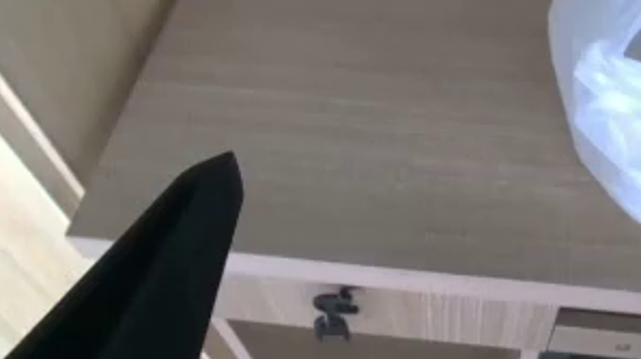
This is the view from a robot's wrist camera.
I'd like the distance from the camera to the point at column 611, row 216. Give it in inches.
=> 17.0 inches
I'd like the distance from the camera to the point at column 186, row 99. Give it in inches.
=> 20.9 inches
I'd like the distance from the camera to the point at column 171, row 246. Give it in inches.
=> 4.1 inches
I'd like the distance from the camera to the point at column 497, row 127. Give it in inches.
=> 19.0 inches
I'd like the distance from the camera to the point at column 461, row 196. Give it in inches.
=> 17.9 inches
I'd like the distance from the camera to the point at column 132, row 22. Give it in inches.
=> 22.4 inches
